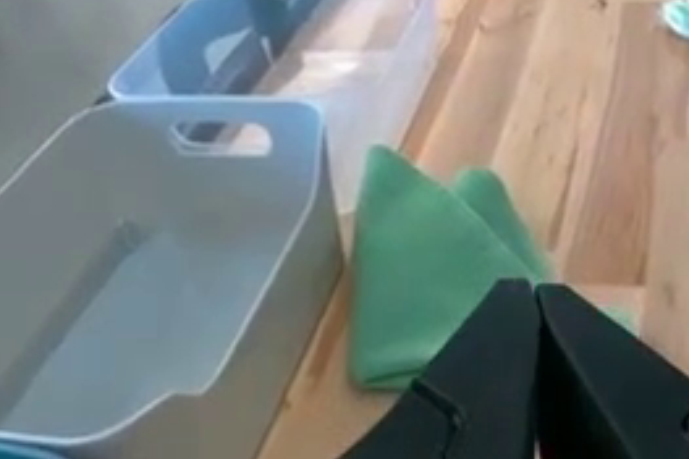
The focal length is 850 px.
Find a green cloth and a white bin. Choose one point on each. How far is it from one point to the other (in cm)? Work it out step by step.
Green cloth: pixel (441, 242), depth ≈ 40.1 cm
White bin: pixel (93, 337), depth ≈ 40.7 cm
Offset across the image ≈ 17.4 cm
Depth offset = 40.7 - 40.1 = 0.6 cm
Total distance = sqrt(offset across the image^2 + depth offset^2) = sqrt(17.4^2 + 0.6^2) = 17.4 cm
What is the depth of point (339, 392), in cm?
36.4
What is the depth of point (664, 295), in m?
0.382
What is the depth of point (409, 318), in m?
0.373
